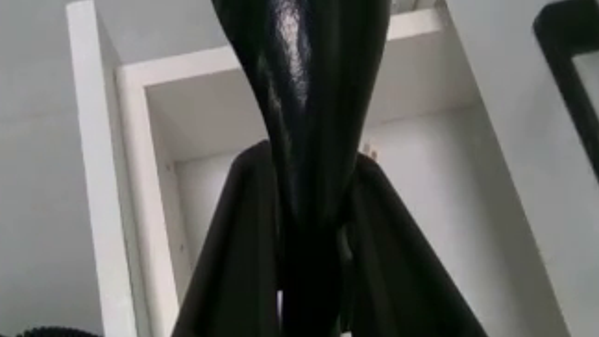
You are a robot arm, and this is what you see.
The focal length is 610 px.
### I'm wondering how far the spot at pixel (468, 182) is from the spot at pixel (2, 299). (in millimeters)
That's roughly 683 mm.

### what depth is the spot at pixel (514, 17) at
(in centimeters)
It's roughly 30.6 cm from the lens.

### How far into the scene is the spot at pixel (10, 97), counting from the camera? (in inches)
Estimated at 37.5 in.

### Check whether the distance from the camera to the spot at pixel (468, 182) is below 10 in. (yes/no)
no

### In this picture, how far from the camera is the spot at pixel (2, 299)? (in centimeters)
Estimated at 84.0 cm.

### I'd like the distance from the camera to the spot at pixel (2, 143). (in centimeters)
The depth is 92.5 cm.

